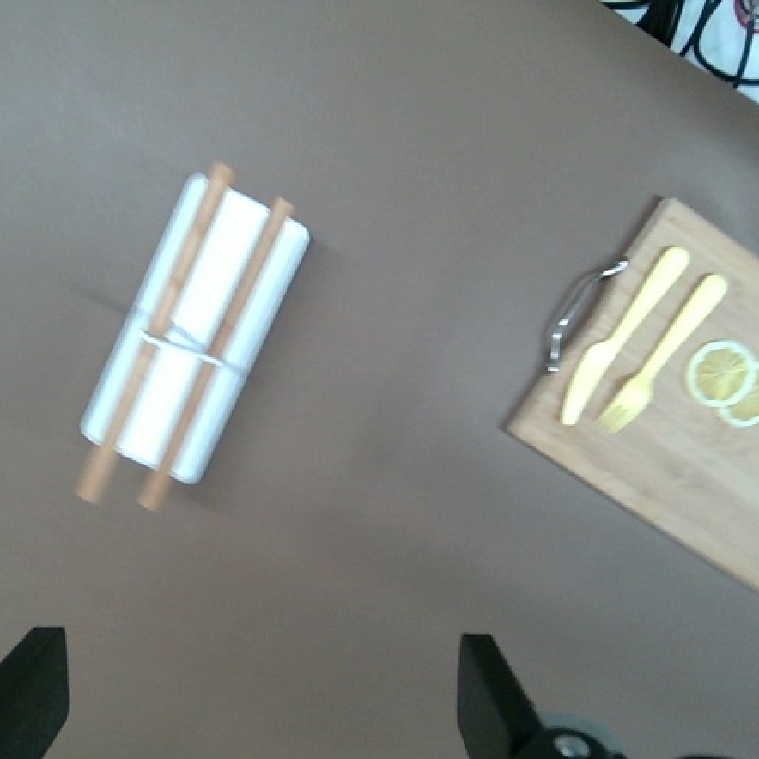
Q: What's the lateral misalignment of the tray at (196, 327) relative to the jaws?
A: About 8.2 cm to the left, I think.
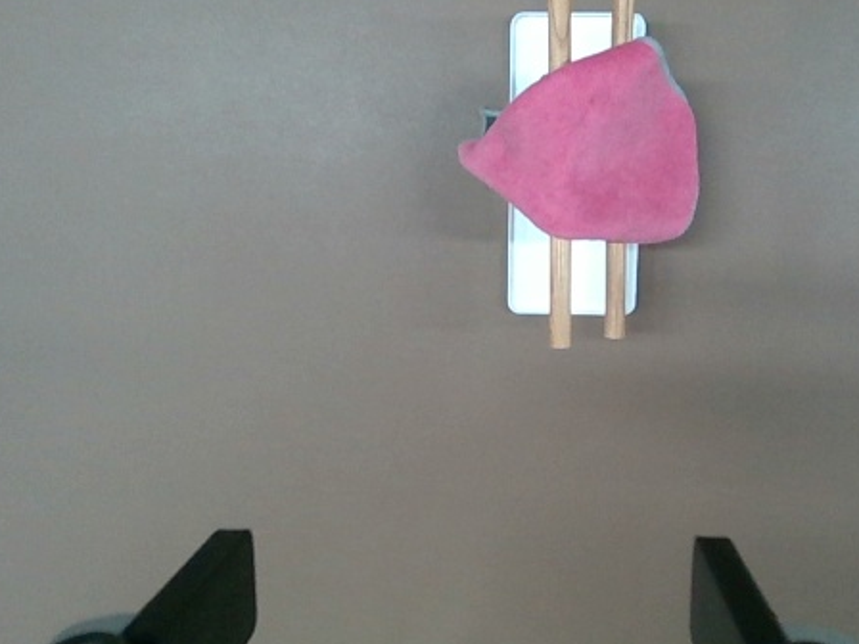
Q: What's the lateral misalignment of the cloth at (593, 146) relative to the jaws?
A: About 5.5 cm to the right, I think.
